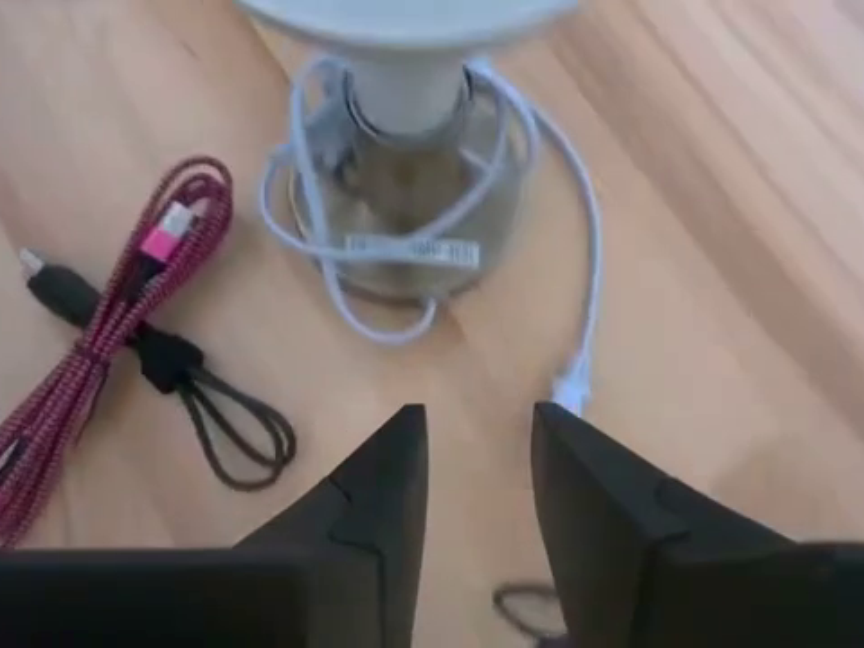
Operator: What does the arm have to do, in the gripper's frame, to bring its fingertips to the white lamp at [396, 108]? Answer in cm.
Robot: Left 2.1 centimeters, up 5.6 centimeters, forward 8.4 centimeters
